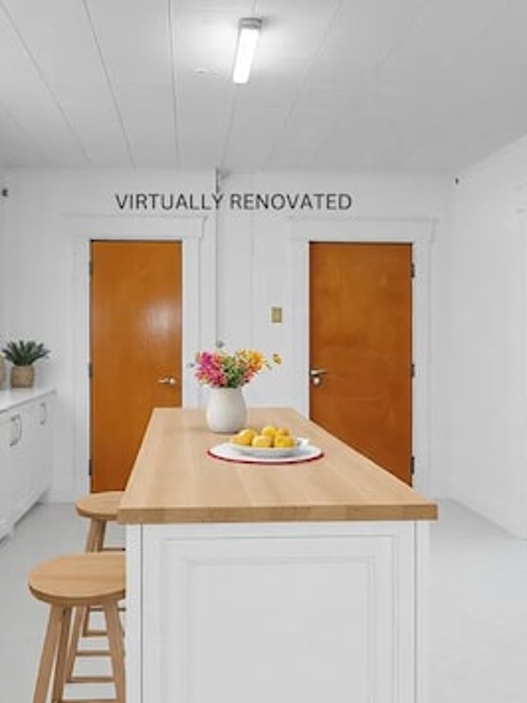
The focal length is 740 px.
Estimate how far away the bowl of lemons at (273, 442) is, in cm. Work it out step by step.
Endpoints: (229, 443), (307, 443)
Physical size ≈ 24.2 cm
Size in the image = 307 - 229 = 78 px
Distance from the camera = focal length × physical size / size in the image = 740 × 24.2 / 78 = 229.6 cm
